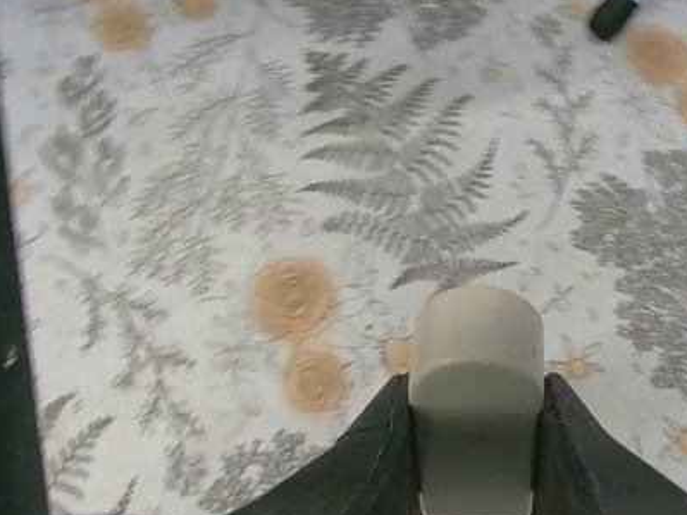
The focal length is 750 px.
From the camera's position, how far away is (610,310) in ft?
1.113

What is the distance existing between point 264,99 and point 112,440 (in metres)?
0.179

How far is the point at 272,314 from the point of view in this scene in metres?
0.350

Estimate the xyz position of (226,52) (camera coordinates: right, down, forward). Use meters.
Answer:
(-0.058, -0.105, 0.408)

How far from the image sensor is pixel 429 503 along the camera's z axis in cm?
13.2

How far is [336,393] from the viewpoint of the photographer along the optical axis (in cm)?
33.4

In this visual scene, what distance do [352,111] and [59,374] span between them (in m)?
0.183

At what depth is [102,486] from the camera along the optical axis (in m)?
0.326

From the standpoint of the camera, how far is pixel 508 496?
127 mm

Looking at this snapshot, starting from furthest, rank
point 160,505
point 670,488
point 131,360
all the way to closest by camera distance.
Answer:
1. point 131,360
2. point 160,505
3. point 670,488

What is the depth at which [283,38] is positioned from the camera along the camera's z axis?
409 mm

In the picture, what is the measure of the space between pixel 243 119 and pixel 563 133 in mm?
163

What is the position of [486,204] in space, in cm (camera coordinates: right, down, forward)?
(7.1, -2.6, 36.5)

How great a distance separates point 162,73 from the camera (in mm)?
405

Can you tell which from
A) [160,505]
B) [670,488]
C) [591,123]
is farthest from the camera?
[591,123]

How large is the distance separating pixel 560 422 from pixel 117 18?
0.376 m

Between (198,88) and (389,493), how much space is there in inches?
13.23

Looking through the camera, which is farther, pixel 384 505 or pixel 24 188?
pixel 24 188

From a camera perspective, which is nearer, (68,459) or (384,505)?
(384,505)

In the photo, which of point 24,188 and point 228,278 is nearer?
point 228,278

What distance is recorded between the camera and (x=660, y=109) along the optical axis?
38.0 cm

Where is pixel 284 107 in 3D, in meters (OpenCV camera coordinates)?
(-0.027, -0.075, 0.393)

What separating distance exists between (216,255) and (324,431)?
98mm
